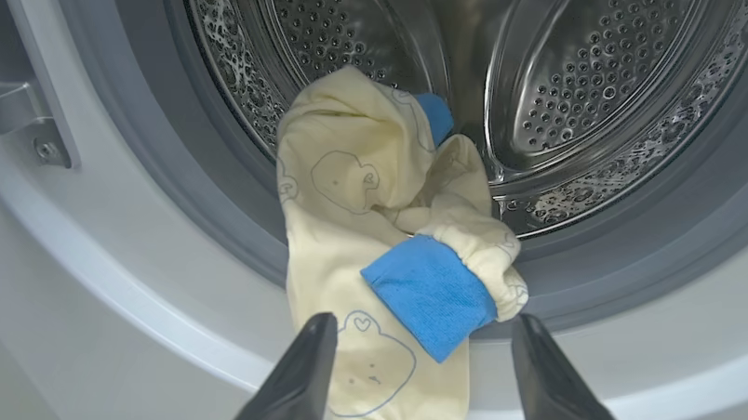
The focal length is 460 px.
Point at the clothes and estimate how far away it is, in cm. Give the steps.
Position in the image: (378, 243)
Opposite edges: (286, 285), (519, 247)
Size in the image = sqrt((519 - 286)**2 + (285 - 247)**2) = 236 px
Actual size ~ 11.9 cm
Depth = focal length * actual size / size in the image = 460 * 11.9 / 236 = 23.2 cm
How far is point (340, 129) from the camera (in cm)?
29.2
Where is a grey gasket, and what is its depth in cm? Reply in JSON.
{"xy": [200, 206], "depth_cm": 22.3}
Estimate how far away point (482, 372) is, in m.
0.270
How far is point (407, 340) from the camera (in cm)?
24.3
